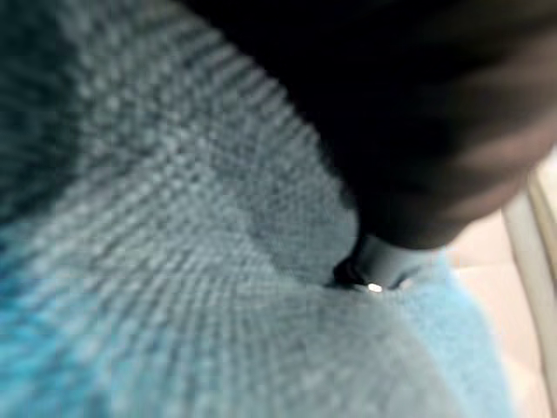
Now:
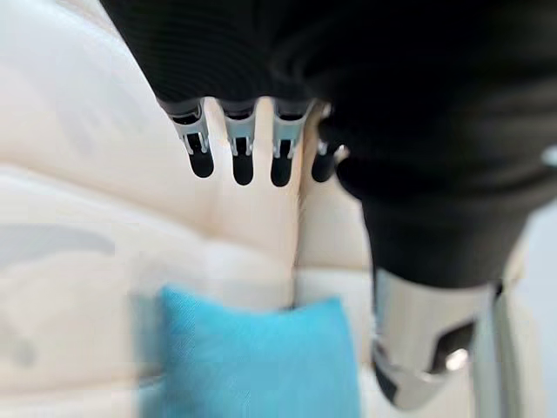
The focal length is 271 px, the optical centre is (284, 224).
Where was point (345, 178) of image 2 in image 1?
on the gripper
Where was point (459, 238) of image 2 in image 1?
on the gripper
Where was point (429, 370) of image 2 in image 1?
on the gripper
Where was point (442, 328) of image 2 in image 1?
on the gripper
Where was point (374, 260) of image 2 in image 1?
on the gripper
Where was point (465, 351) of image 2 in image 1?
on the gripper
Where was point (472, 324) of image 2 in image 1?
on the gripper
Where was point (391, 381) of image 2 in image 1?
on the gripper
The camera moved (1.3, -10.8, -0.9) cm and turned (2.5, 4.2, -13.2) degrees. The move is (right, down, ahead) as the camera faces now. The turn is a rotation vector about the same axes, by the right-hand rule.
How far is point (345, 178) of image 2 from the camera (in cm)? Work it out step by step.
Same point in image 1: it moves with the camera, so can't triangulate
Depth by eye ≈ 6.9 cm
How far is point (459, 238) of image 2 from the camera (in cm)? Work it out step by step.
Same point in image 1: it moves with the camera, so can't triangulate
Depth by eye ≈ 5.6 cm
